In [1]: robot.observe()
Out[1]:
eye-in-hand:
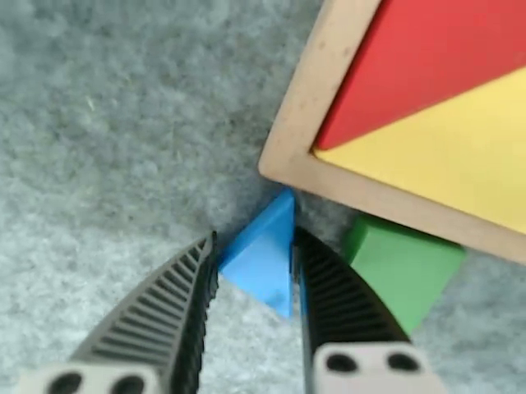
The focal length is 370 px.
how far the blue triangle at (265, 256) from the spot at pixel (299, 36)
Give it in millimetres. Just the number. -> 62
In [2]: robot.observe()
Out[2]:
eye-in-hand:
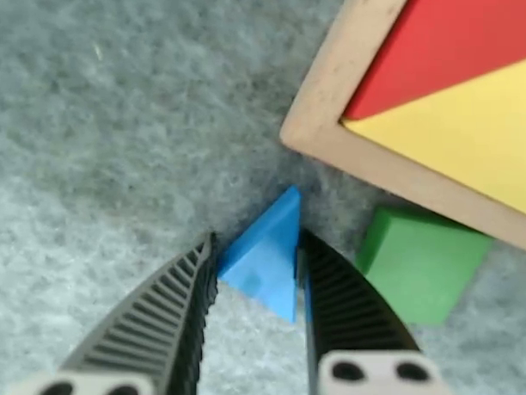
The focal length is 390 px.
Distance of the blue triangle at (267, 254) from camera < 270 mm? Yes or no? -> Yes
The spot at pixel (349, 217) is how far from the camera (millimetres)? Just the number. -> 116
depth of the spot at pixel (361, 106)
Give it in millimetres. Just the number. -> 91
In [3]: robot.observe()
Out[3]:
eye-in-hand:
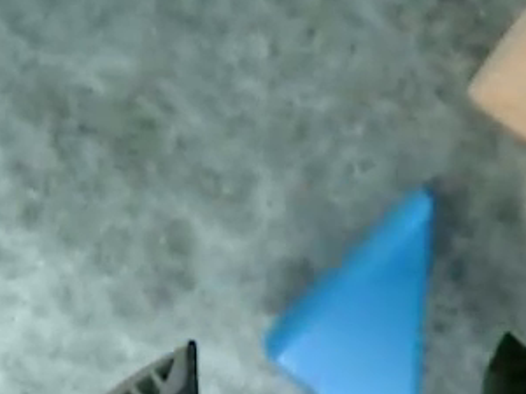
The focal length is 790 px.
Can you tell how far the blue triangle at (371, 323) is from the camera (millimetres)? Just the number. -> 120
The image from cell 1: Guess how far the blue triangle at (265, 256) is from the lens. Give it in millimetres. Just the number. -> 113
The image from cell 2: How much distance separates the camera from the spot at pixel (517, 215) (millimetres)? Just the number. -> 109
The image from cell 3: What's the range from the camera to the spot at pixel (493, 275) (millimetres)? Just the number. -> 126
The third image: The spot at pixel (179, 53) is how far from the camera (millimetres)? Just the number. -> 118
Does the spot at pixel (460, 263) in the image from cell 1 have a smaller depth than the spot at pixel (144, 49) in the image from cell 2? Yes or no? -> No
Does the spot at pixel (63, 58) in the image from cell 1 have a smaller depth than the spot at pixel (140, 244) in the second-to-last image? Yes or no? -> Yes
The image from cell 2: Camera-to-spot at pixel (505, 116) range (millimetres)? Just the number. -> 95
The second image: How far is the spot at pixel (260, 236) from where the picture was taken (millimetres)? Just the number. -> 108
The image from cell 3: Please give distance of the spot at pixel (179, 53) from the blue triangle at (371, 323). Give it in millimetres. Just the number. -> 49
